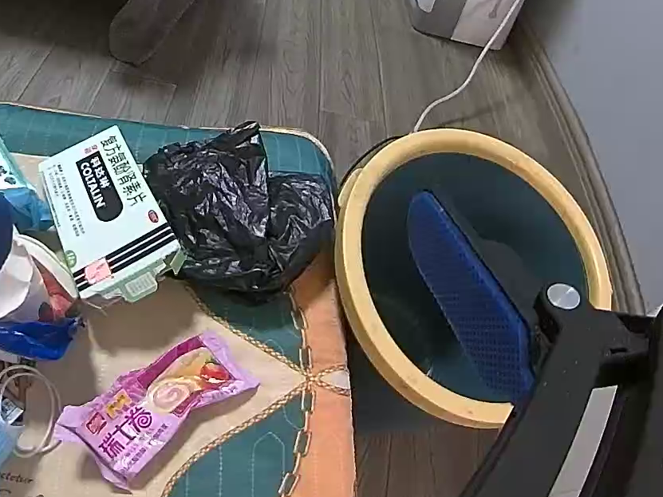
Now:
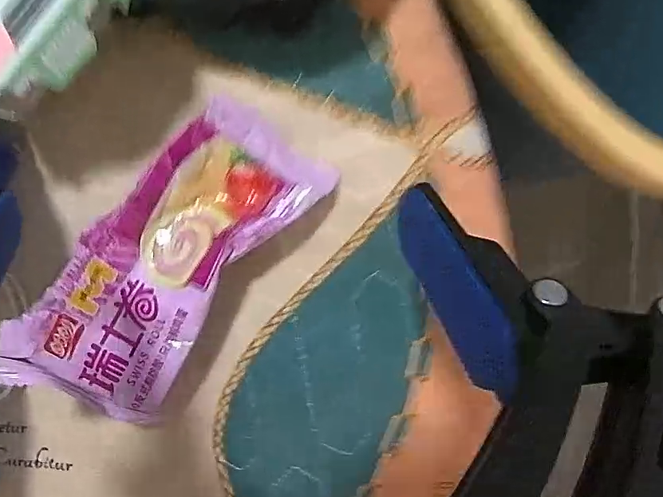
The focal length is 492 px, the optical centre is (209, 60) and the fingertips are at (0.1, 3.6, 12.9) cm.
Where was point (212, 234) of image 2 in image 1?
[190, 392]
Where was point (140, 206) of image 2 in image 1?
[154, 370]
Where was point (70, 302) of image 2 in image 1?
[105, 407]
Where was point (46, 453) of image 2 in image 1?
out of view
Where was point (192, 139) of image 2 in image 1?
[190, 345]
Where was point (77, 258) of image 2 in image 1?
[114, 387]
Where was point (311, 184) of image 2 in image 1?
[245, 381]
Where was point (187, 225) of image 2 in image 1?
[176, 385]
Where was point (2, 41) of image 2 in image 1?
[104, 269]
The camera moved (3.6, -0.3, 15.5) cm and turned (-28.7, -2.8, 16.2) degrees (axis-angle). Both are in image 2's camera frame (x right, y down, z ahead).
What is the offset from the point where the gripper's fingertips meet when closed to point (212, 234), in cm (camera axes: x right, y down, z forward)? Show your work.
In image 1: (190, 392)
Lens distortion: too large to triangulate
Depth by eye: about 14.4 cm
Right of the camera: about 0.1 cm
Down from the camera: about 5.3 cm
Offset = (right, down, depth) - fingertips = (0.1, 5.3, 14.4) - (0.1, 3.6, 12.9) = (0.0, 1.7, 1.5) cm
If I closed now, would that point be between the fingertips? no
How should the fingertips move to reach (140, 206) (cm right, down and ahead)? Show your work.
In image 1: (154, 370)
Lens distortion: too large to triangulate
Depth by eye: about 15.1 cm
Right of the camera = (x - centre x) * depth / focal length = (140 - 209) * 15.1 / 492 = -2.1 cm
Down from the camera = (y - centre y) * depth / focal length = (206 - 60) * 15.1 / 492 = 4.5 cm
Offset = (right, down, depth) - fingertips = (-2.1, 4.5, 15.1) - (0.1, 3.6, 12.9) = (-2.2, 0.9, 2.2) cm
If I closed now, would that point be between the fingertips? no
